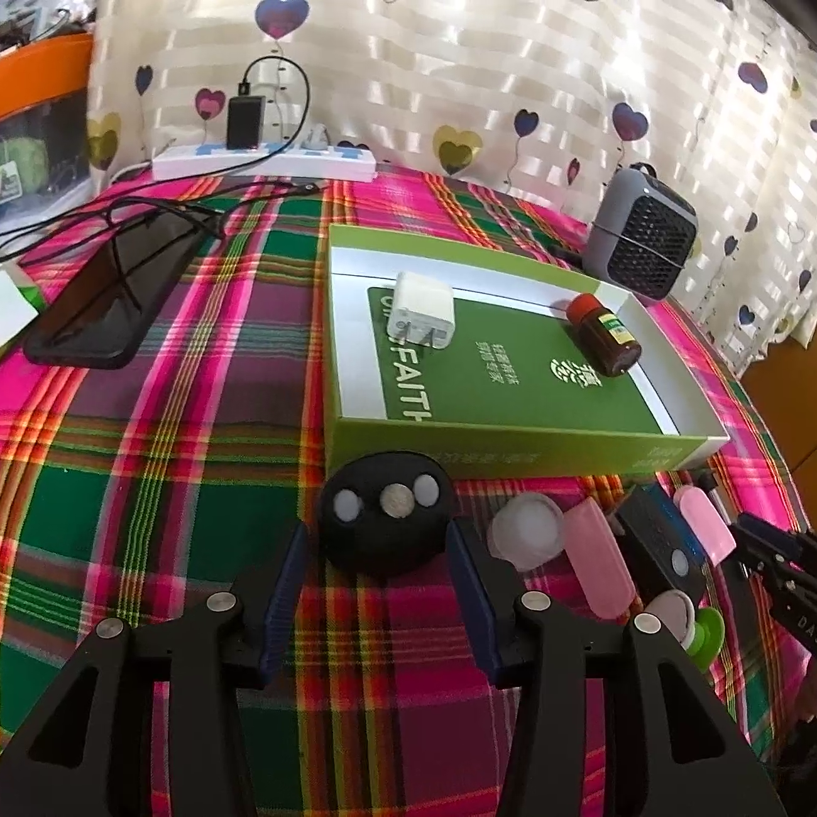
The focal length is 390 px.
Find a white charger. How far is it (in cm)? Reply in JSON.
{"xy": [422, 316], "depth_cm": 18.3}
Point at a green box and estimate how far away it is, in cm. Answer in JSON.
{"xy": [512, 401], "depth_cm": 18.5}
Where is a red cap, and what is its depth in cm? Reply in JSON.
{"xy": [586, 301], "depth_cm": 22.3}
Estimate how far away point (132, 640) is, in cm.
6.2
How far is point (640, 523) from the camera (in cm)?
13.0
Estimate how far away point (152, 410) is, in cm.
14.4
